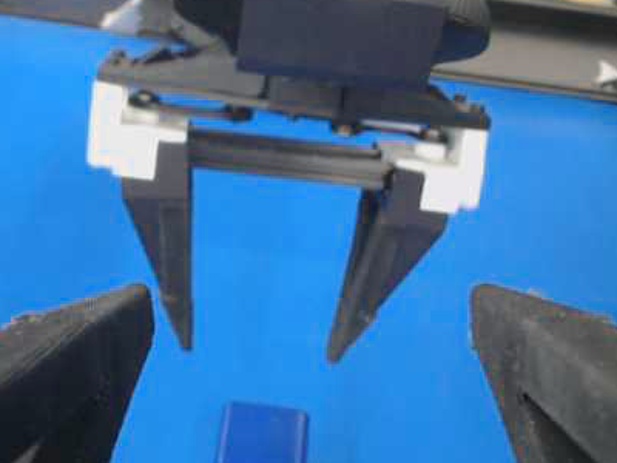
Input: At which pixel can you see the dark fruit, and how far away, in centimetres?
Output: no dark fruit in this image
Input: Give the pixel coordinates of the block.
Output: (258, 462)
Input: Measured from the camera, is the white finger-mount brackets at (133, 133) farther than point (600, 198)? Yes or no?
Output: no
